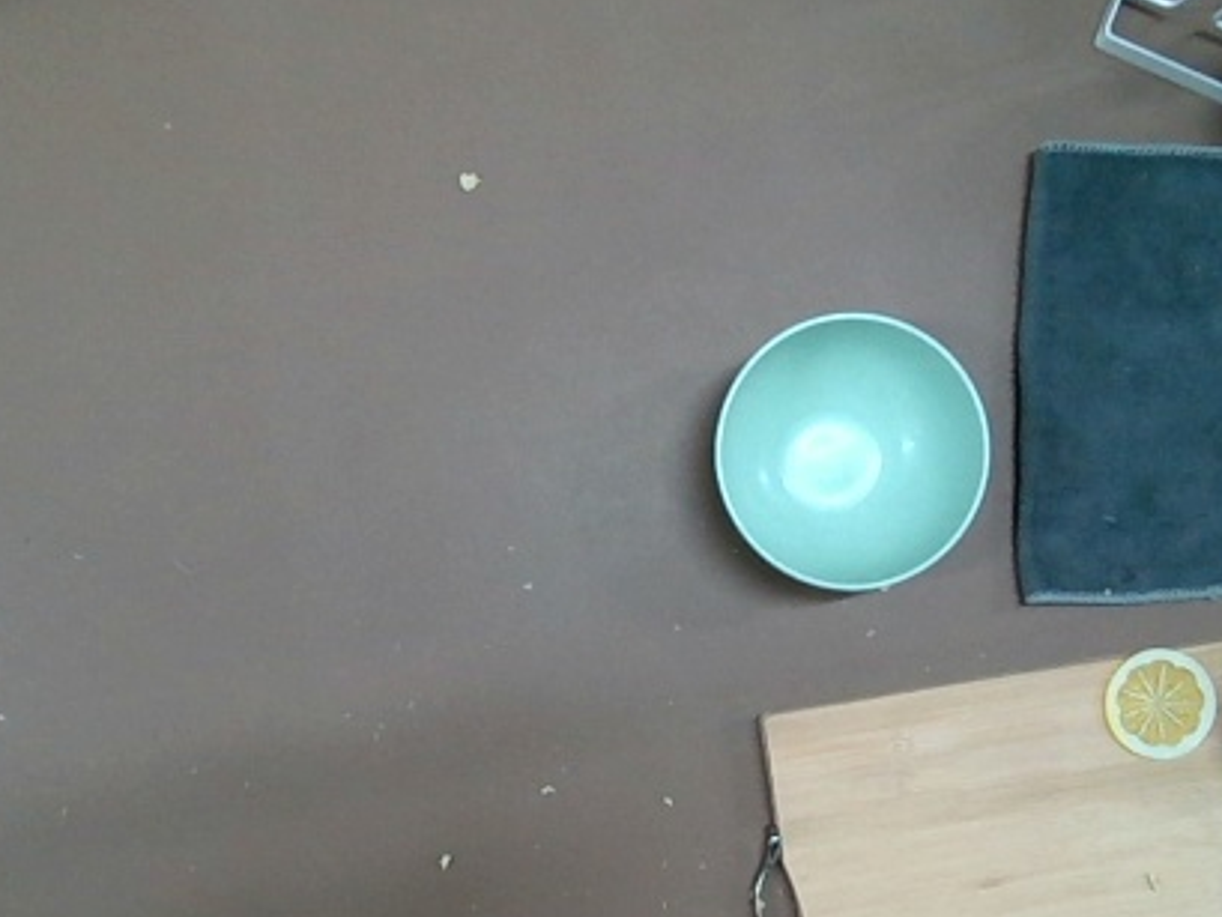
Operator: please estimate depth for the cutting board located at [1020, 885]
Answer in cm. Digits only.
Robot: 60.5
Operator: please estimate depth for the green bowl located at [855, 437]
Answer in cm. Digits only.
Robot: 59.4
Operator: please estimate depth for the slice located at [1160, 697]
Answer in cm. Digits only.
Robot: 60.4
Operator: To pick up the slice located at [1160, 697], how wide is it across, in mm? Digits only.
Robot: 59
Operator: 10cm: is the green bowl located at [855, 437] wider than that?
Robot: Yes
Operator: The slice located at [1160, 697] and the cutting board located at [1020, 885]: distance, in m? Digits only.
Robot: 0.123
